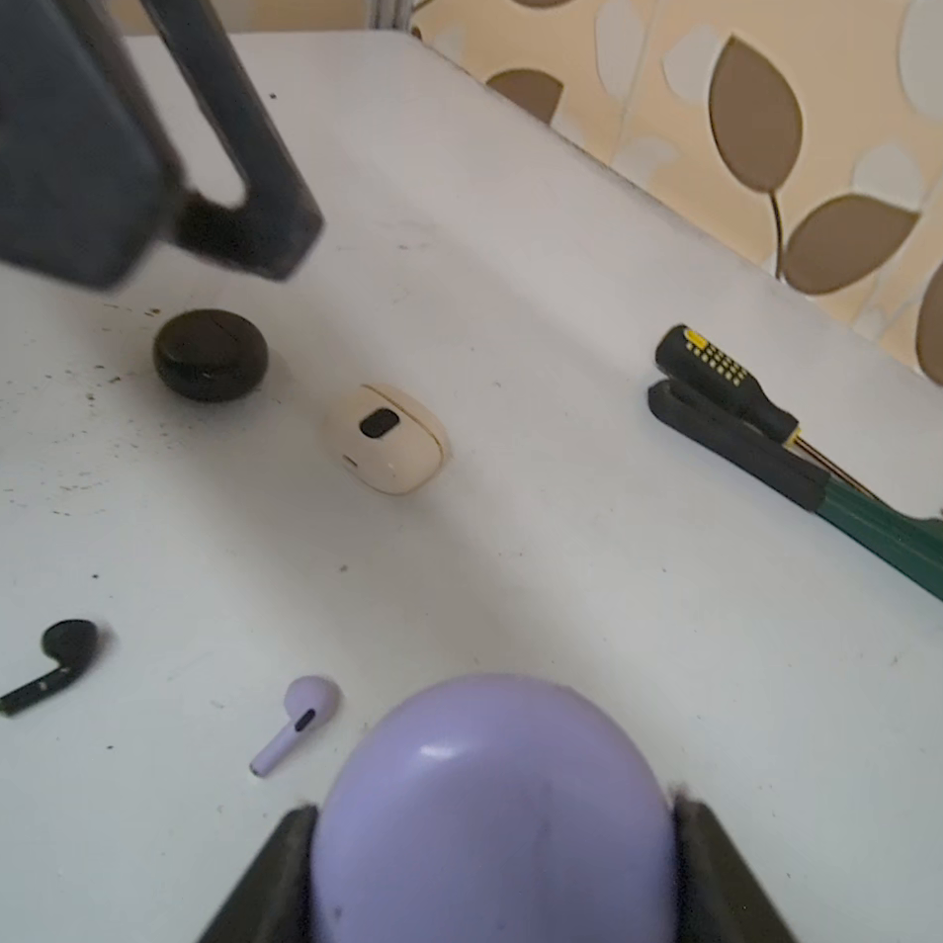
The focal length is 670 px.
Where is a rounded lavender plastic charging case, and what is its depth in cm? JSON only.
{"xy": [497, 849], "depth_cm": 8.1}
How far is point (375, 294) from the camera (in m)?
0.394
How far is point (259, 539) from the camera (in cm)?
26.5
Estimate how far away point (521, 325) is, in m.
0.411
